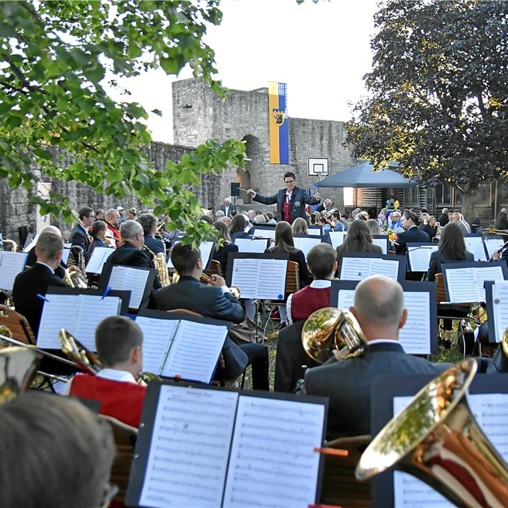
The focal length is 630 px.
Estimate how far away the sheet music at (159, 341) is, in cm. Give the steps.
Opposite edges: (156, 318), (156, 375)
Actual size ≈ 36.1 cm
Size in pixels = 375 - 318 = 57 px
Depth = focal length × actual size / size in pixels = 630 × 36.1 / 57 = 399.0 cm
